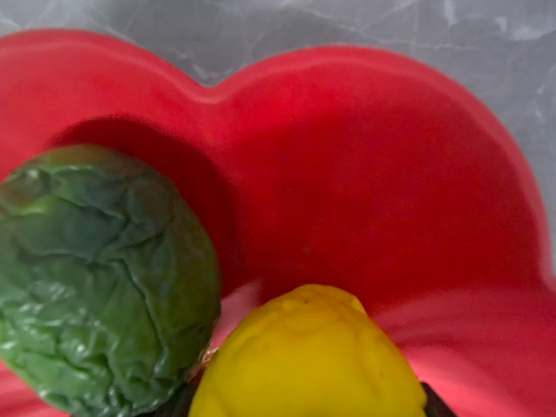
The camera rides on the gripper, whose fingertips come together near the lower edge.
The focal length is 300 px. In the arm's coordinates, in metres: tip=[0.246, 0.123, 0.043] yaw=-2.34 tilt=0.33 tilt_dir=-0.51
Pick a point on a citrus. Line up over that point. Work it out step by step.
Citrus: pixel (306, 376)
Spot straight below the gripper: (297, 399)
Offset right in the image ≈ 0.005 m
Offset up in the image ≈ 0.024 m
Image right, in the arm's axes = (cos(yaw), sin(yaw)) = (cos(-2.34), sin(-2.34)) = (-0.696, -0.718)
Image up, in the arm's axes = (-sin(yaw), cos(yaw)) = (0.718, -0.696)
Move = offset right × image right + offset up × image up = 0.005 × (-0.696, -0.718) + 0.024 × (0.718, -0.696) = (0.014, -0.020) m
Goal = tip + move = (0.246, 0.123) + (0.014, -0.020) = (0.260, 0.103) m
Distance to move = √(0.014² + (-0.020)²) = 0.024 m
Lined up before the move (within 0.02 m)? 0.024 ≥ 0.02, so no
